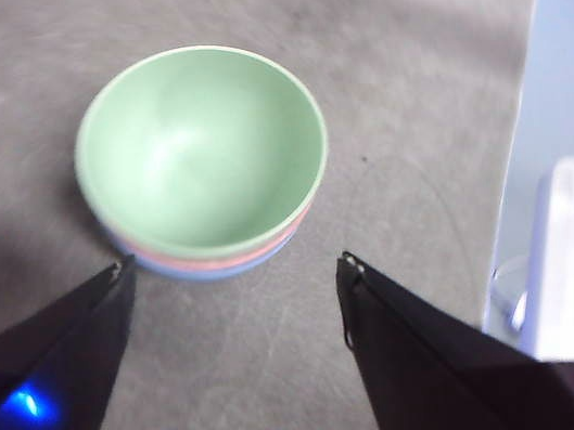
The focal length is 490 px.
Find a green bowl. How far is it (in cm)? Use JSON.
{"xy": [202, 143], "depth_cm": 39.2}
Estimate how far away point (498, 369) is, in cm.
6.9
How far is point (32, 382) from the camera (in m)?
0.079
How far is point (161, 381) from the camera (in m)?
0.336
